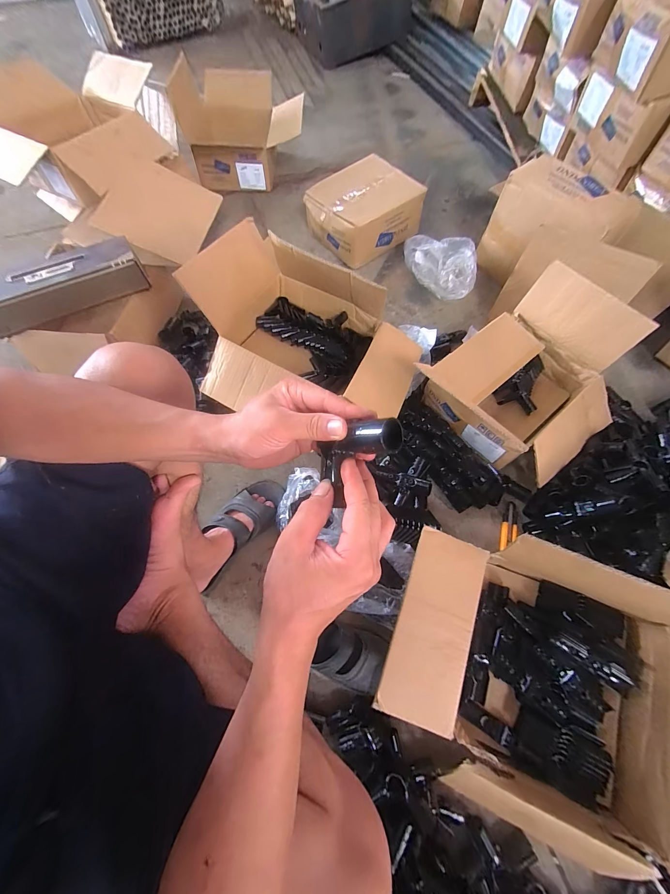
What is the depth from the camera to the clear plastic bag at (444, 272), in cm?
97.6
